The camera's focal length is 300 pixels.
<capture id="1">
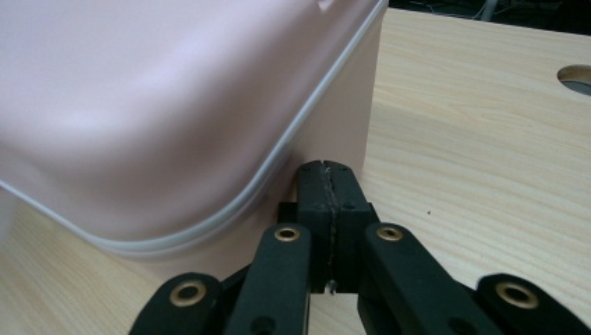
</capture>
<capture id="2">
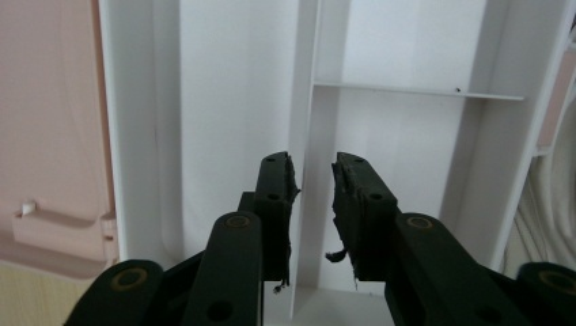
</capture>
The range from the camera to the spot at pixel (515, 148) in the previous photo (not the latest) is 23 cm.
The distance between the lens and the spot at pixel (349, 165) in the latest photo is 11 cm.
